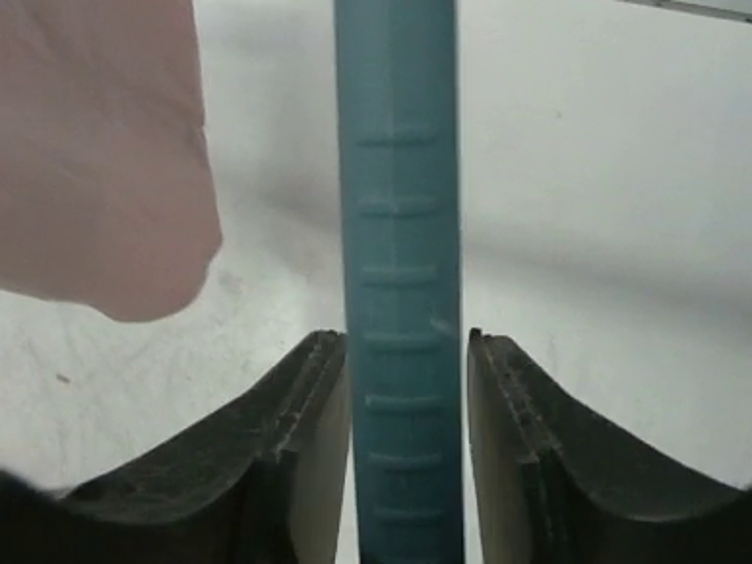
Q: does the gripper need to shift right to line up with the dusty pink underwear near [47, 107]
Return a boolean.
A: False
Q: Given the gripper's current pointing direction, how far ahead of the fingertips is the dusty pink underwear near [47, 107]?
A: About 16.6 cm
